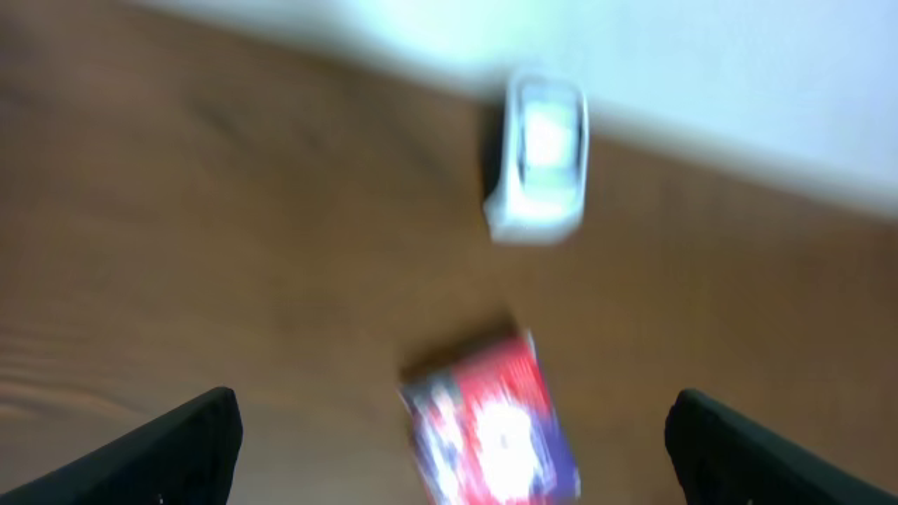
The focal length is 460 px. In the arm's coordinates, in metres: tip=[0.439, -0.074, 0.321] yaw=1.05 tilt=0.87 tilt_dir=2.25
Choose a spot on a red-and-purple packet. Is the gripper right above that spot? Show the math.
Red-and-purple packet: at (494, 450)
Going straight down, the gripper lands at: (295, 412)
Error right in the image ≈ 0.152 m
Error up in the image ≈ -0.027 m
Image right, in the arm's axes = (cos(yaw), sin(yaw)) = (cos(1.05), sin(1.05)) = (0.498, 0.867)
Image up, in the arm's axes = (-sin(yaw), cos(yaw)) = (-0.867, 0.498)
Move = error right · image right + error up · image up = 0.152 · (0.498, 0.867) + (-0.027) · (-0.867, 0.498) = (0.099, 0.118) m
New position = tip + move = (0.439, -0.074) + (0.099, 0.118) = (0.538, 0.044) m
Length of the move = √(0.099² + 0.118²) = 0.154 m
Lined up (within 0.02 m)? 0.154 ≥ 0.02, so no
